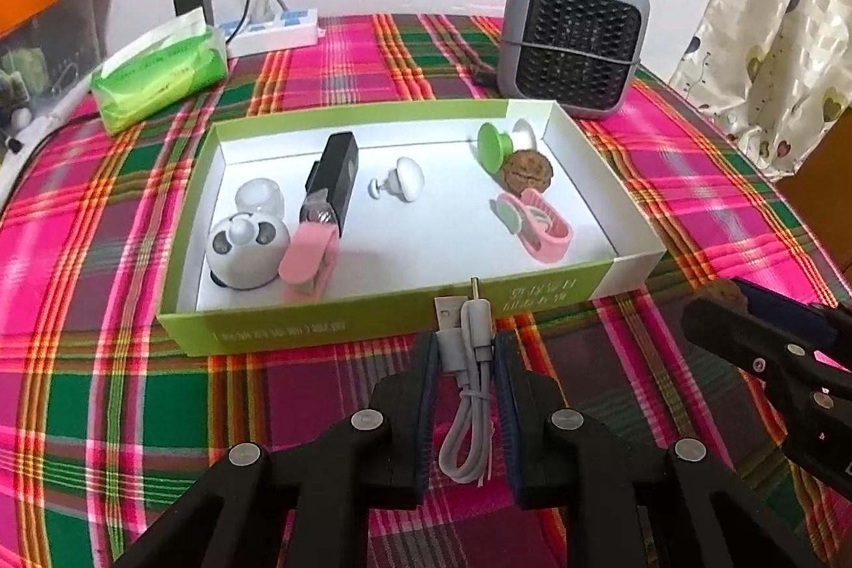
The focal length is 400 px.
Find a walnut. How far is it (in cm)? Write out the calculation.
Pixel: (528, 173)
Edge pixels: (503, 162), (550, 185)
Size in pixels = √((550 − 503)² + (185 − 162)²) = 52 px
True size ≈ 3.2 cm
Distance = focal length × true size ÷ size in pixels = 400 × 3.2 ÷ 52 = 24.6 cm
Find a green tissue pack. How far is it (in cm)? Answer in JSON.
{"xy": [161, 73], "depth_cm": 26.7}
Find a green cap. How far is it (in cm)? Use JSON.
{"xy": [494, 145], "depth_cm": 24.6}
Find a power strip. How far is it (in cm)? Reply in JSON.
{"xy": [275, 31], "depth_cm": 36.4}
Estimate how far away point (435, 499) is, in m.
0.132
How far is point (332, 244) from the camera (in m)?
0.190
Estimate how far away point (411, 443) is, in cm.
7.4
